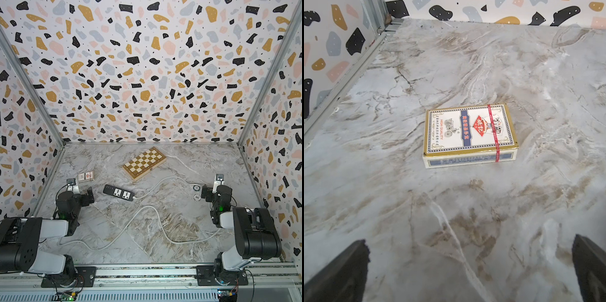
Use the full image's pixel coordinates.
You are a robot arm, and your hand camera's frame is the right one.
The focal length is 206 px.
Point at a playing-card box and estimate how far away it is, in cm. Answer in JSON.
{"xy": [467, 135], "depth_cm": 20.5}
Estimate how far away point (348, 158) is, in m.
0.21
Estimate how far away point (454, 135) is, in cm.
20.4
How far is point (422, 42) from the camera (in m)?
0.36
